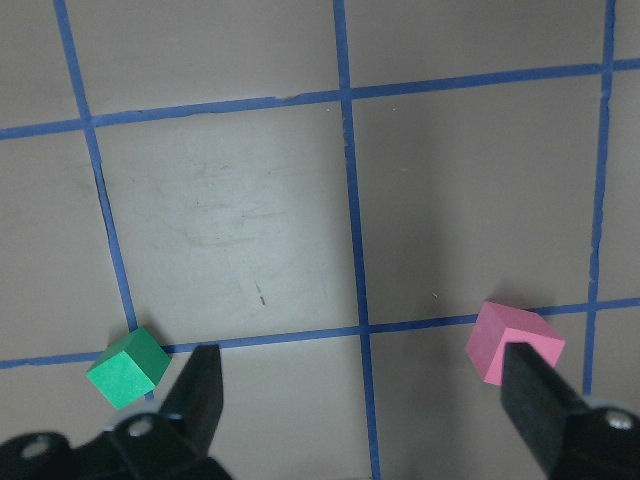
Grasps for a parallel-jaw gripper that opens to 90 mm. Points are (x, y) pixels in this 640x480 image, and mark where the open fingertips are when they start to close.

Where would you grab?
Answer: [[89, 354], [175, 372]]

